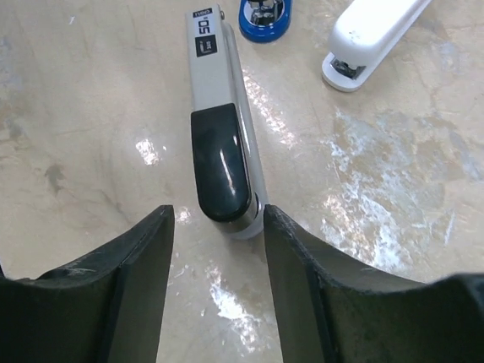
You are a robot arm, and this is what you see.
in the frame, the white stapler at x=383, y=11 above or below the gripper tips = above
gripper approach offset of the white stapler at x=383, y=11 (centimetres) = 9.5
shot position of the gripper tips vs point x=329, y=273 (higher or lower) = higher
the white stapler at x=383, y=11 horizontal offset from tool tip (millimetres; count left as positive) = -88
